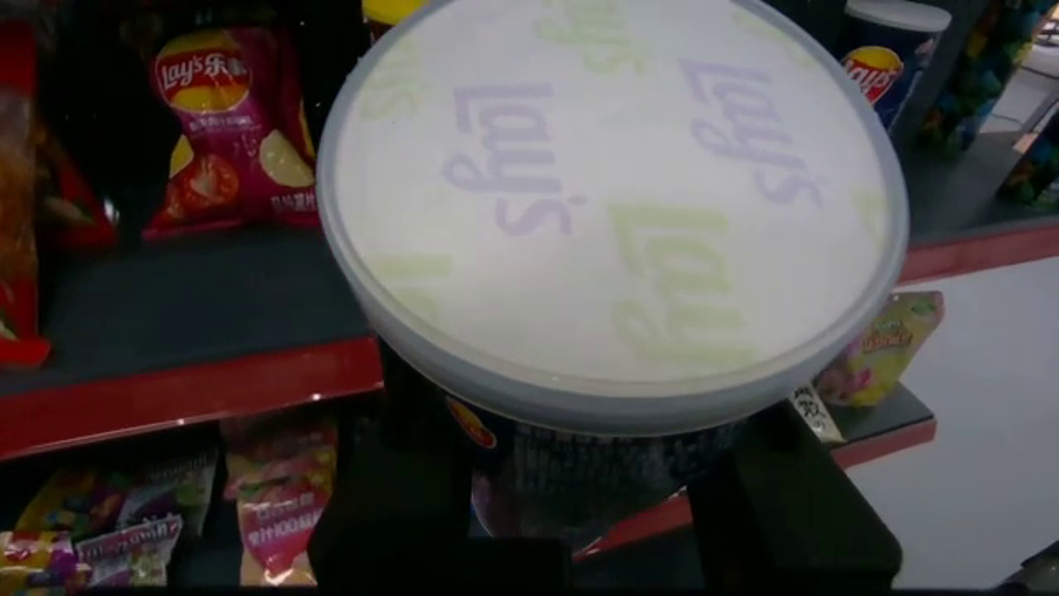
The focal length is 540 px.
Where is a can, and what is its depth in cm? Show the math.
Location: (896, 27)
Edge pixels: (844, 30), (921, 72)
Size in the image = sqrt((921 - 844)^2 + (72 - 30)^2) = 88 px
Real size ≈ 7.0 cm
Depth = focal length * real size / size in the image = 540 * 7.0 / 88 = 43.0 cm
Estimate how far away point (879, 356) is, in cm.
87.3
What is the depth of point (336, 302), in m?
0.398
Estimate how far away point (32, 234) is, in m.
0.382
